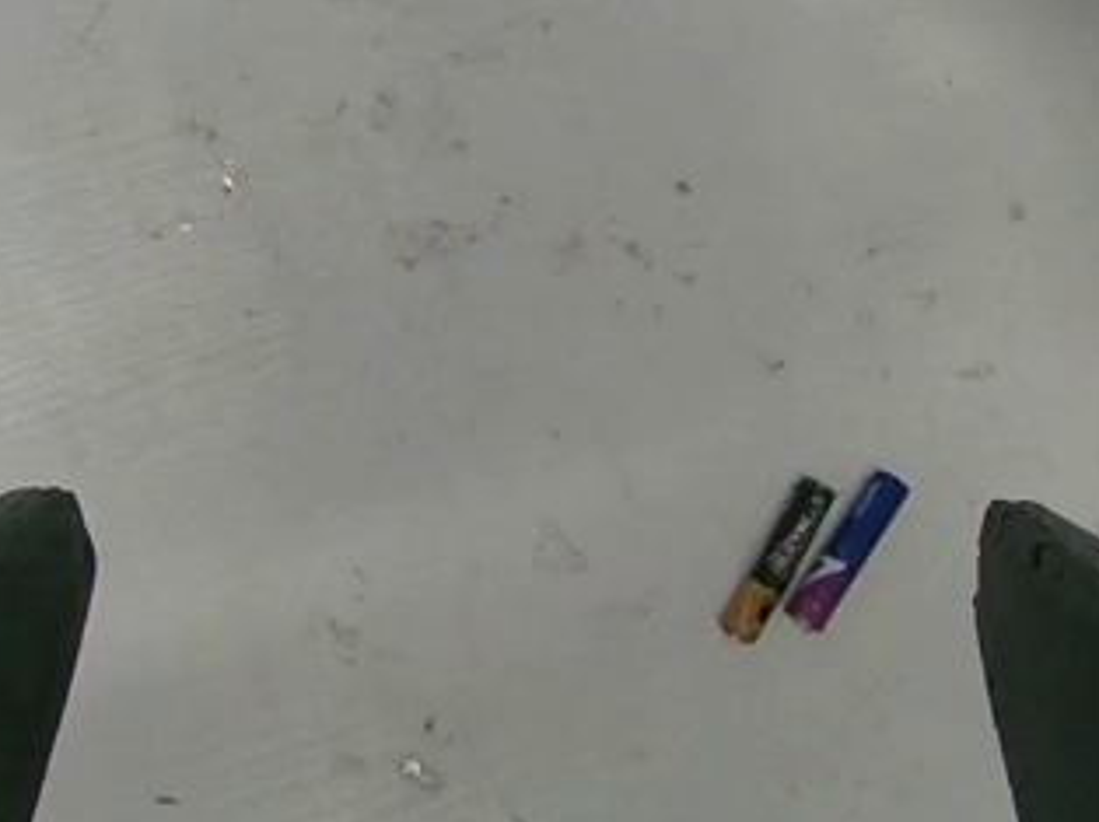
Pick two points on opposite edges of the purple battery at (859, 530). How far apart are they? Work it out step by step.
Real size ≈ 4.3 cm
Edges: (800, 625), (893, 477)
Size in the image = √((893 − 800)² + (625 − 477)²) = 175 px
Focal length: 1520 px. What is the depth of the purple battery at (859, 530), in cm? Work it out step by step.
Depth = focal length × real size ÷ size in the image = 1520 × 4.3 ÷ 175 = 37.3 cm
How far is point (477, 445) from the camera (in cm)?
35.7
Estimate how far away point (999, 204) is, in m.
0.401
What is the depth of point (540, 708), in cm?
35.5
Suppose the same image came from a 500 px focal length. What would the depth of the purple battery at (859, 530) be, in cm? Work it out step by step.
Depth = focal length × real size ÷ size in the image = 500 × 4.3 ÷ 175 = 12.3 cm
